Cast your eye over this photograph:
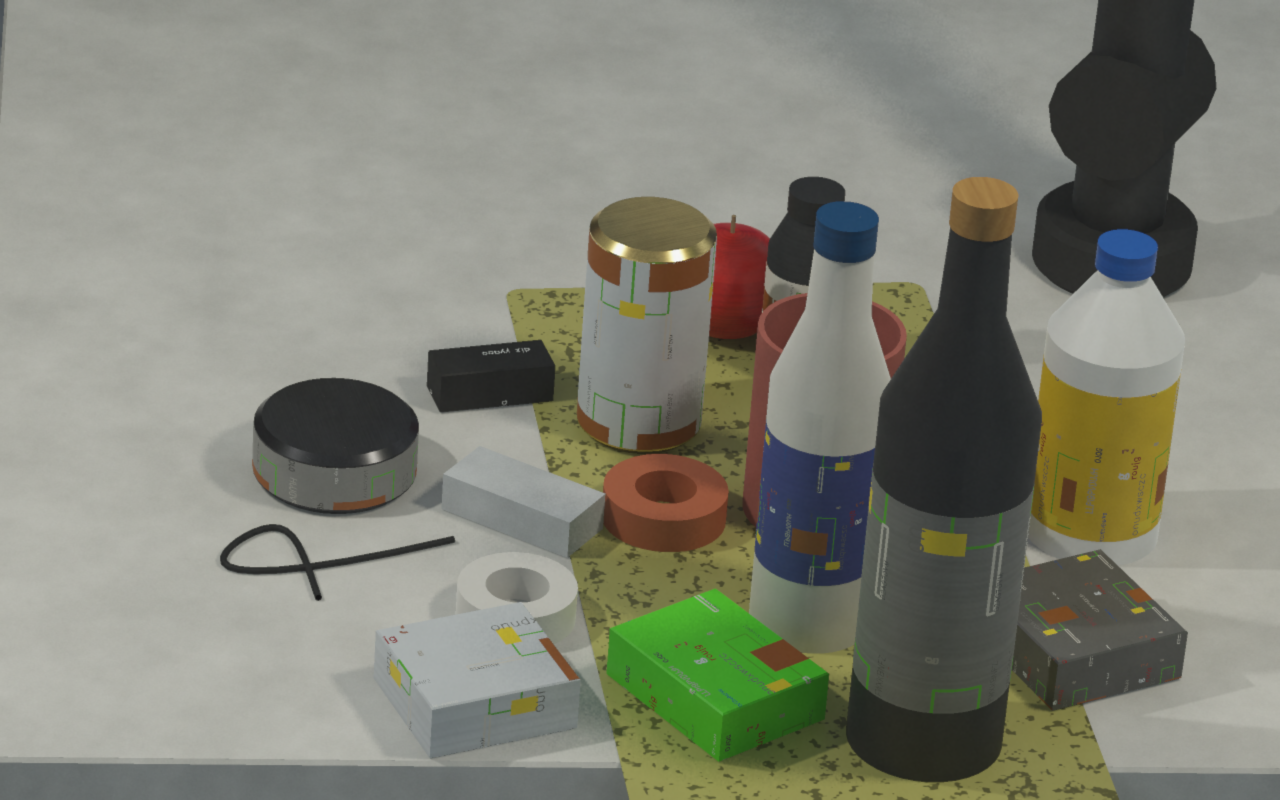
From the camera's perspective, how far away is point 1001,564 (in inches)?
95.27

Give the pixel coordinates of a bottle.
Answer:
[948,518]

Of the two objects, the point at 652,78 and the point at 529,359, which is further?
the point at 652,78

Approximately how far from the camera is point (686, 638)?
251.5 cm

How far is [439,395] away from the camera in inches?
107.51

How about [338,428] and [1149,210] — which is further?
[1149,210]

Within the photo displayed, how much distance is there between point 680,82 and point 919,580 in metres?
0.721

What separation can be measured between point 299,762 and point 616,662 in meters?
0.170

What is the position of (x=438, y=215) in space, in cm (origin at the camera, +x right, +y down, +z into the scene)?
(-11.4, -10.4, 291.9)

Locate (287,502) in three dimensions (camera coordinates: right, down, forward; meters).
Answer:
(-0.180, 0.052, 2.644)

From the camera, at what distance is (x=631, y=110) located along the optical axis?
3042 mm

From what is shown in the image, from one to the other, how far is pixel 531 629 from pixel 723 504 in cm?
17.0

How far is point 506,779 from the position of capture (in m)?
2.471

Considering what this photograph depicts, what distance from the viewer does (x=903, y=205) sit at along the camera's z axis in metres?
2.964

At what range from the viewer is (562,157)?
9.800ft

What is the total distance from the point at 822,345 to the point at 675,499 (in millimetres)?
213

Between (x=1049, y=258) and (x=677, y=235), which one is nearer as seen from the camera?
(x=677, y=235)

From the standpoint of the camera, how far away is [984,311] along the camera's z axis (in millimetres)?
2366
